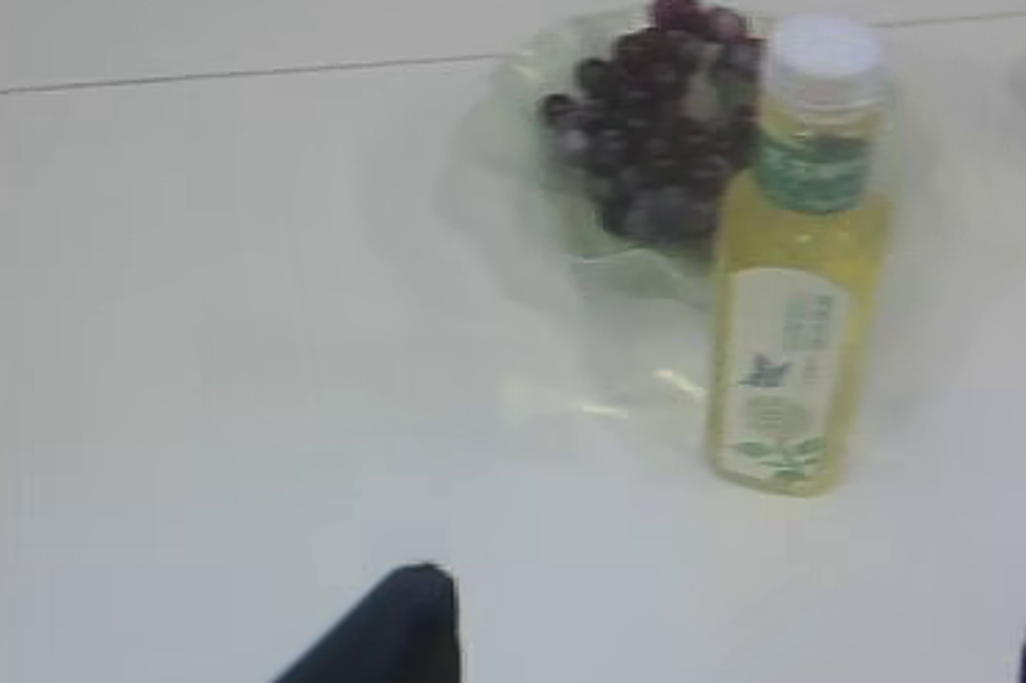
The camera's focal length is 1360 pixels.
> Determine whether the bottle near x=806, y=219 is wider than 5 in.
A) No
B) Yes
A)
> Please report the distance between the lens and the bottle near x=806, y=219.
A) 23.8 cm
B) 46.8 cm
B)
